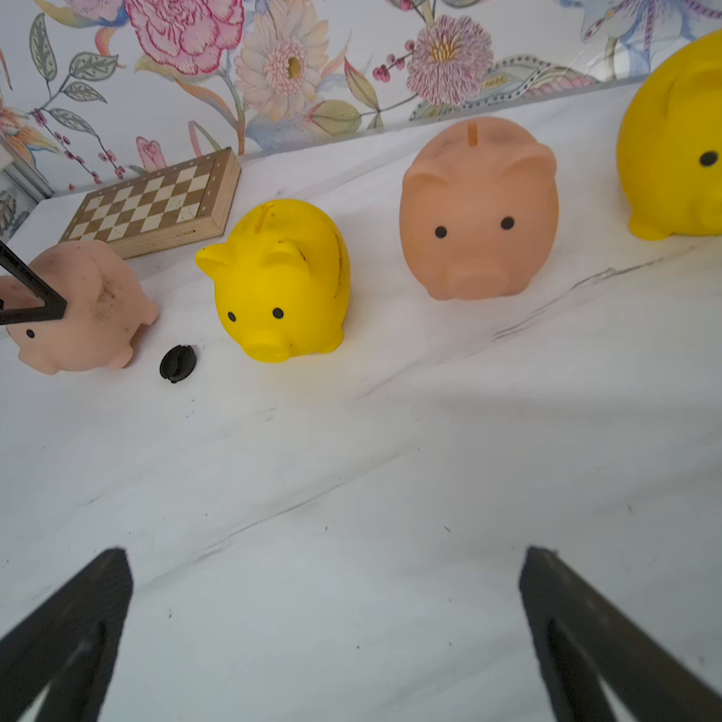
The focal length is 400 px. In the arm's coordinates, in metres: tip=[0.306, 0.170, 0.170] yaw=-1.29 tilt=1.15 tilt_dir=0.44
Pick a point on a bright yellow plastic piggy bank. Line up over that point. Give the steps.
Bright yellow plastic piggy bank: pixel (281, 266)
Going straight down, the gripper lands at: (420, 636)
Offset right in the image ≈ -0.048 m
Offset up in the image ≈ 0.176 m
Image right, in the arm's axes = (cos(yaw), sin(yaw)) = (cos(-1.29), sin(-1.29)) = (0.277, -0.961)
Image up, in the arm's axes = (-sin(yaw), cos(yaw)) = (0.961, 0.277)
Move = offset right * image right + offset up * image up = -0.048 * (0.277, -0.961) + 0.176 * (0.961, 0.277) = (0.156, 0.095) m
Goal = tip + move = (0.306, 0.170) + (0.156, 0.095) = (0.462, 0.265) m
Distance to move = sqrt(0.156^2 + 0.095^2) = 0.183 m
Lined up before the move (within 0.02 m)? 0.183 >= 0.02, so no
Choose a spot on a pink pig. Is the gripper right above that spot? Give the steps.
Pink pig: pixel (481, 199)
Going straight down, the gripper lands at: (420, 636)
Offset right in the image ≈ 0.075 m
Offset up in the image ≈ 0.188 m
Image right, in the arm's axes = (cos(yaw), sin(yaw)) = (cos(-1.29), sin(-1.29)) = (0.277, -0.961)
Image up, in the arm's axes = (-sin(yaw), cos(yaw)) = (0.961, 0.277)
Move = offset right * image right + offset up * image up = 0.075 * (0.277, -0.961) + 0.188 * (0.961, 0.277) = (0.201, -0.020) m
Goal = tip + move = (0.306, 0.170) + (0.201, -0.020) = (0.507, 0.150) m
Distance to move = sqrt(0.201^2 + (-0.020)^2) = 0.202 m
Lined up (within 0.02 m)? 0.202 >= 0.02, so no
